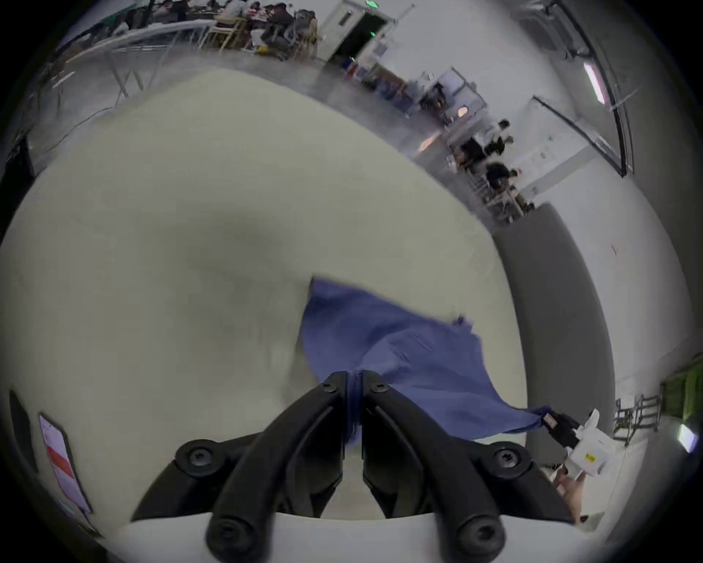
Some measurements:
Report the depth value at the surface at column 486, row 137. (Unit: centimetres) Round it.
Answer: 301 cm
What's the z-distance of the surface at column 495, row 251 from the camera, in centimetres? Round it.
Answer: 112 cm
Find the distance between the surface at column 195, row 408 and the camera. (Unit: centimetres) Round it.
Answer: 18 cm
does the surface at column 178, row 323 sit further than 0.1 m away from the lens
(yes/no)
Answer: yes
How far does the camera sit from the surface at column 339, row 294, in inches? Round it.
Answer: 14 in
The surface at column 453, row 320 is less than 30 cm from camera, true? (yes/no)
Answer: no
